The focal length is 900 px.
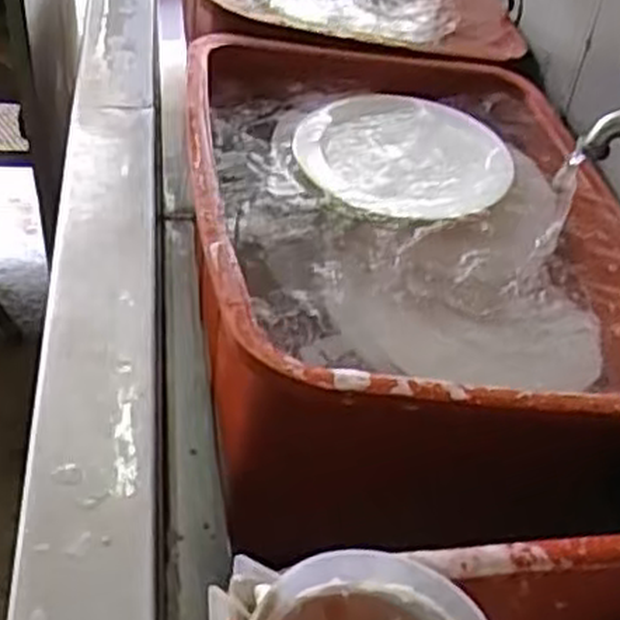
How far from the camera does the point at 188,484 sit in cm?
94.7

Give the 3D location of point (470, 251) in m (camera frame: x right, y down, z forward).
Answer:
(0.153, -0.056, 0.851)

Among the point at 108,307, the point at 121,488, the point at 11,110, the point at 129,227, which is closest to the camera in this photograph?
the point at 121,488

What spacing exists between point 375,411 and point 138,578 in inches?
8.47

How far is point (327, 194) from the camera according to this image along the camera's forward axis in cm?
89.8

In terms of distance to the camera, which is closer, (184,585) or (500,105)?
(184,585)

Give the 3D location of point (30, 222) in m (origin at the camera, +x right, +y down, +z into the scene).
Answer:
(-0.629, -0.198, 2.027)

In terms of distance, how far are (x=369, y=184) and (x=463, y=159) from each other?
0.379 feet

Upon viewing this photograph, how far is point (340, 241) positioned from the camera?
0.844 m

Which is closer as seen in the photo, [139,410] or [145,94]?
[139,410]

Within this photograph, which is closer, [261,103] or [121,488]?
[121,488]

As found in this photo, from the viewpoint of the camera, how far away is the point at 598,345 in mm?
769

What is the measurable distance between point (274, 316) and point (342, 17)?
1.828 feet

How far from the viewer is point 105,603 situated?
0.659 meters

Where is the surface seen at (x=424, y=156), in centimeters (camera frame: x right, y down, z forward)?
(12.3, -16.5, 95.5)

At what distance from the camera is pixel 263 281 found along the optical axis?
0.792 meters

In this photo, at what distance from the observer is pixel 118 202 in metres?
0.985

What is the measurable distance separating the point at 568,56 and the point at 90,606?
2.759ft

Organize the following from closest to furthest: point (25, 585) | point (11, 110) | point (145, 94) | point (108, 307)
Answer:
point (25, 585) → point (108, 307) → point (145, 94) → point (11, 110)

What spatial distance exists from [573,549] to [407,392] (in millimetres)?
157

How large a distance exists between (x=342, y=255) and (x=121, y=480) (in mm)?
280

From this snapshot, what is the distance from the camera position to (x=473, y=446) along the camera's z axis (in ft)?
2.403

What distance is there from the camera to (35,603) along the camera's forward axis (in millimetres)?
655
